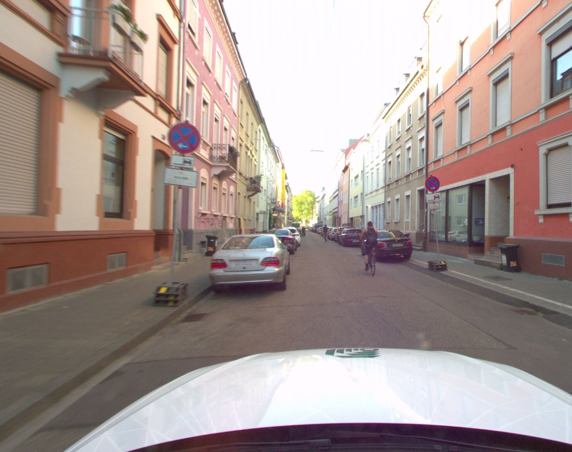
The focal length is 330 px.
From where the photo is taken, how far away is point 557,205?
27.5ft

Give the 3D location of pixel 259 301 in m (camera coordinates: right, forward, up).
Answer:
(-0.49, 7.22, -1.58)

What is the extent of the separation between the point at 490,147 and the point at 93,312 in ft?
43.5

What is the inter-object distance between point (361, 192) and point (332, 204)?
39.8m

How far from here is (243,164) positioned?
26.6 m

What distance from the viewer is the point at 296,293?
25.3ft

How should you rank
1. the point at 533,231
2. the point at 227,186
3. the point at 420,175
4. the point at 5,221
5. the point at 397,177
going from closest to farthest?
the point at 5,221
the point at 533,231
the point at 420,175
the point at 227,186
the point at 397,177

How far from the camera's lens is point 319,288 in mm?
8230

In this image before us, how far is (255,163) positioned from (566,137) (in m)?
26.9

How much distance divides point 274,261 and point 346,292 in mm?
1786

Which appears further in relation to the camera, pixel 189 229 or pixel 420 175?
pixel 420 175

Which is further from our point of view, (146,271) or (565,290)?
(146,271)

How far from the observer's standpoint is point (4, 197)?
6210 millimetres

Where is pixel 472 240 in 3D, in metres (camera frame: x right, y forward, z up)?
(8.46, 13.51, -0.66)

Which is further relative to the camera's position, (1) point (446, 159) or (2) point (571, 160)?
(1) point (446, 159)

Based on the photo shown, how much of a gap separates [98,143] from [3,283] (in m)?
3.58

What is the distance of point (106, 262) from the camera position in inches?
338

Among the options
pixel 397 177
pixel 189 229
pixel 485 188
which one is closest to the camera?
pixel 485 188

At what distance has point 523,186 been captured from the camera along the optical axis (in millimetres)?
9717

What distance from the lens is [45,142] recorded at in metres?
6.87

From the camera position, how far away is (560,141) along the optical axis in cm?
811

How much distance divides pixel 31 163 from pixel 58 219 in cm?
106

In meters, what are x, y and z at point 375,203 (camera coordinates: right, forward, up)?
(9.29, 32.42, 2.30)
